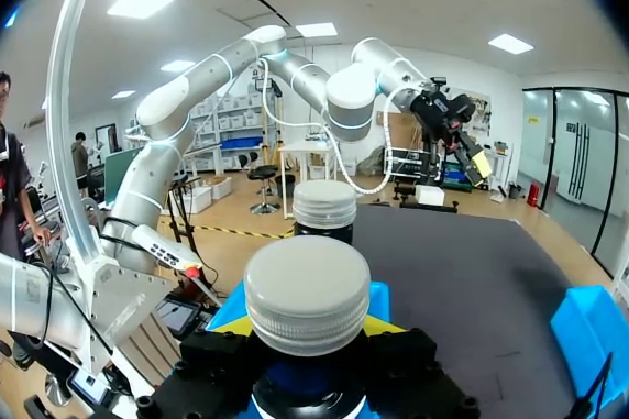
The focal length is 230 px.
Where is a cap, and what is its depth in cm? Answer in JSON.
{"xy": [307, 282], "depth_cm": 7.5}
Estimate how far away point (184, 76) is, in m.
0.401
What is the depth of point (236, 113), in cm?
385.4
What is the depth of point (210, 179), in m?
3.161
